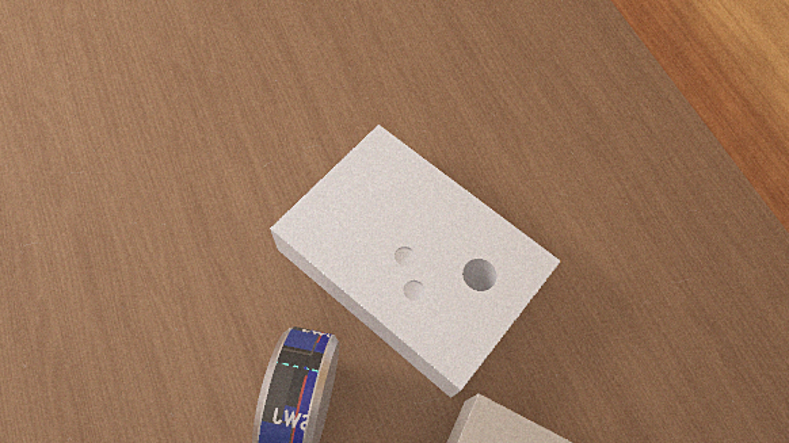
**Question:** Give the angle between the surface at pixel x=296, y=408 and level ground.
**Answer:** roughly 14 degrees

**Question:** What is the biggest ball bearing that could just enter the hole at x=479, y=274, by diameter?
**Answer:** roughly 25 mm

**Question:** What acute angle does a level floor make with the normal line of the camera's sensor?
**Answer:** roughly 65 degrees

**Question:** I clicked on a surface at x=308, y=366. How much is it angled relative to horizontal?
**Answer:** roughly 19 degrees

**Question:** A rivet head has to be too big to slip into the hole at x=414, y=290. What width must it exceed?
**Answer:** roughly 15 mm

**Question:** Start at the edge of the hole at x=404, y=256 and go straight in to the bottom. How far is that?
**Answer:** roughly 4 mm

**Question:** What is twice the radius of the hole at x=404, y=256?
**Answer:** roughly 15 mm

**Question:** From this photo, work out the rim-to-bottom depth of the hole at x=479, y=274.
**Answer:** roughly 36 mm

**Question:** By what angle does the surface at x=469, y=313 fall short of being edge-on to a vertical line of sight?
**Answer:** roughly 90 degrees

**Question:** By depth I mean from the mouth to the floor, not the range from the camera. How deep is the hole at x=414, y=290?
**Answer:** roughly 4 mm

